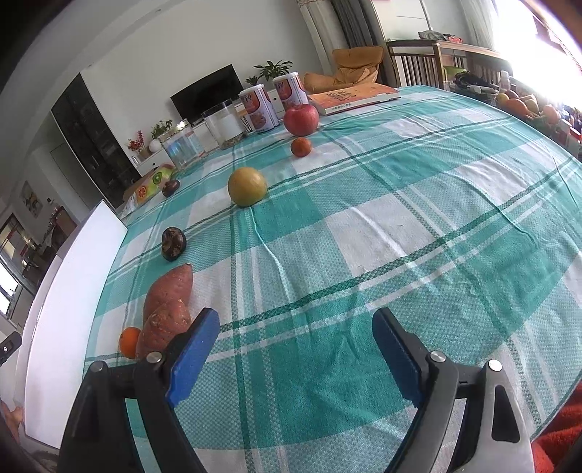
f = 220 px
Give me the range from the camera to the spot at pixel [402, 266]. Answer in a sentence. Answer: The camera sees the spot at pixel [402, 266] at a depth of 15.2 centimeters.
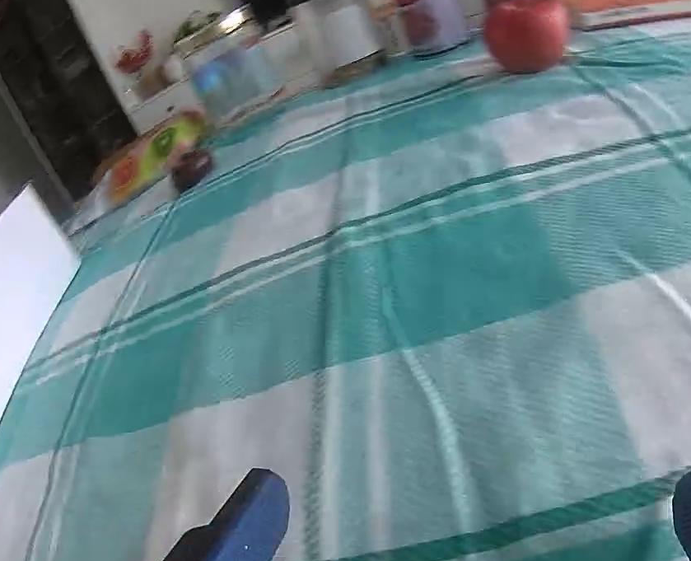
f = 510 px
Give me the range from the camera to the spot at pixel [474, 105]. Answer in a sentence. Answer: The camera sees the spot at pixel [474, 105] at a depth of 33.5 centimeters.
